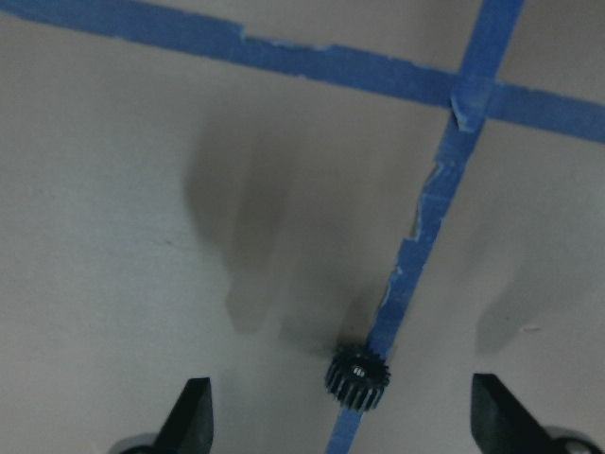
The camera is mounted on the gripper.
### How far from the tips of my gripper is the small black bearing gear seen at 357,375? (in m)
0.012 metres.

